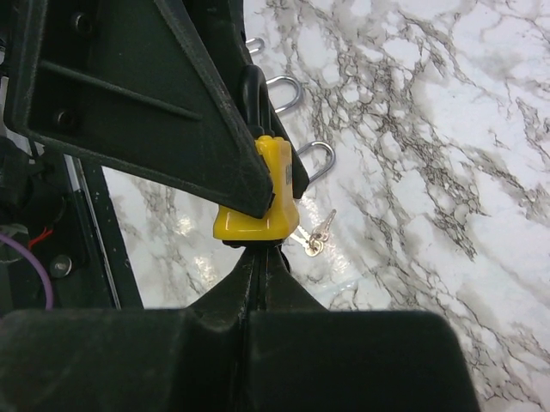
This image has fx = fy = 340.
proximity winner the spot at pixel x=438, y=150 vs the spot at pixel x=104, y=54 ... The spot at pixel x=104, y=54.
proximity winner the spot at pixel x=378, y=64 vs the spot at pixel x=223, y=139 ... The spot at pixel x=223, y=139.
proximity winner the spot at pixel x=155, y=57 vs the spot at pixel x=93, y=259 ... The spot at pixel x=155, y=57.
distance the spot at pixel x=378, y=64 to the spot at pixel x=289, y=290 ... 17.9 inches.
